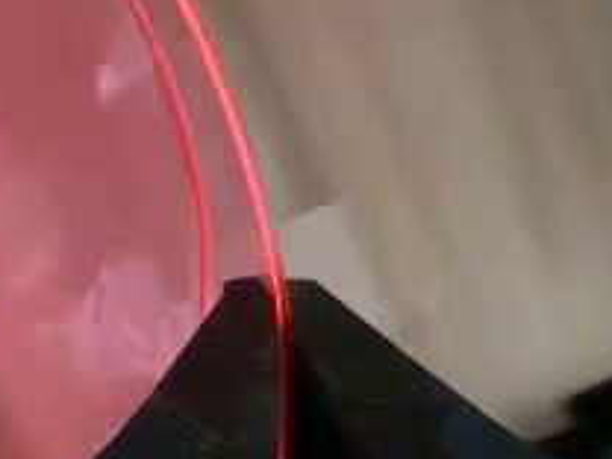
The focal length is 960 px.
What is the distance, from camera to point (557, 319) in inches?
13.81

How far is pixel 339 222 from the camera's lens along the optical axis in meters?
0.32

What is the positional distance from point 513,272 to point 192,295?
251 millimetres

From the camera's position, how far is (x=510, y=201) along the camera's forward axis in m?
0.33

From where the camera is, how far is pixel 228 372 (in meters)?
0.08

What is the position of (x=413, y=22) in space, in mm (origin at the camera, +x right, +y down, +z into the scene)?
(34, -67, 307)

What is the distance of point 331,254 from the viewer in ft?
1.07

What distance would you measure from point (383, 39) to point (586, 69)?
7.0 cm

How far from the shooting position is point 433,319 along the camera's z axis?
34.2 cm

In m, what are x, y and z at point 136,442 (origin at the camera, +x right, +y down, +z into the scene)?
(-0.012, 0.015, 0.068)

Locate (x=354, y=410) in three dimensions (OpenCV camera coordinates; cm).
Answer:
(0.4, 1.4, 7.7)

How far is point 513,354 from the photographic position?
0.35 m

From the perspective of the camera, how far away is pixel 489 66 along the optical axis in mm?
317

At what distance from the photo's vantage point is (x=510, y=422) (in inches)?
14.21

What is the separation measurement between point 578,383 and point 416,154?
0.353ft
